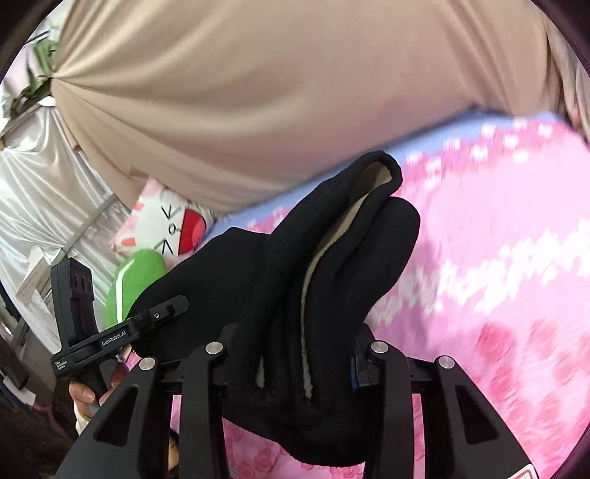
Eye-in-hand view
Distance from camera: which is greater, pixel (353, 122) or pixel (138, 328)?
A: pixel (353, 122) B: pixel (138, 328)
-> A
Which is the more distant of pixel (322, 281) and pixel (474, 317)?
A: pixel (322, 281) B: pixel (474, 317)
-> B
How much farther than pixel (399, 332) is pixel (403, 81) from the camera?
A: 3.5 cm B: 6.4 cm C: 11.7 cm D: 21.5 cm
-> C
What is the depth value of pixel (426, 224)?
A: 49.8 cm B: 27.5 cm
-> B
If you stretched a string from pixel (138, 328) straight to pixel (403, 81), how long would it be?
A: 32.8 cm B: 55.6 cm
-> B
